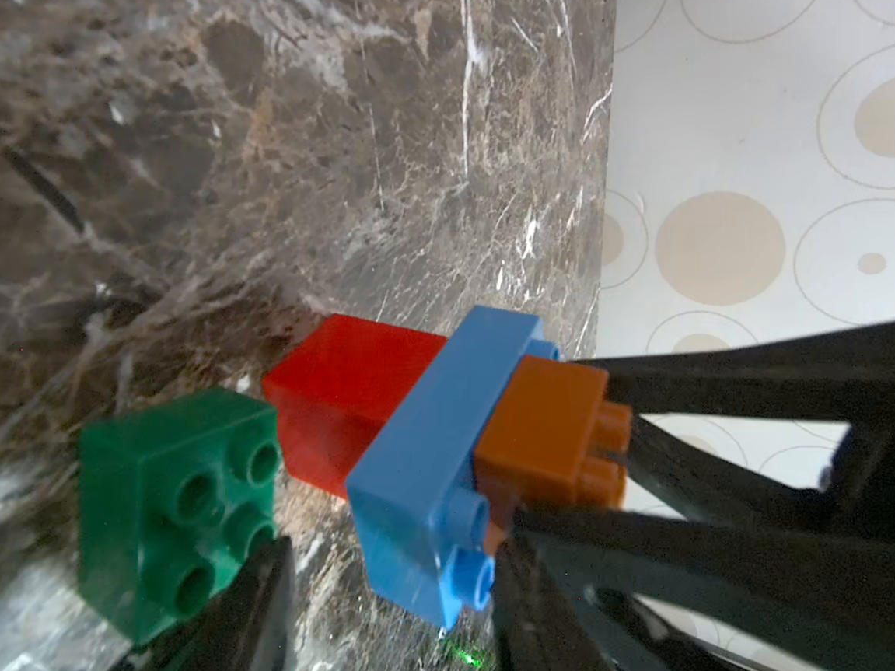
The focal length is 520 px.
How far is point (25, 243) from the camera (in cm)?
8.5
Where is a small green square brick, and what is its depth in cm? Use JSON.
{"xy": [168, 498], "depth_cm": 8.8}
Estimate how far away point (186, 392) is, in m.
0.115
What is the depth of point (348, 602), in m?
0.181
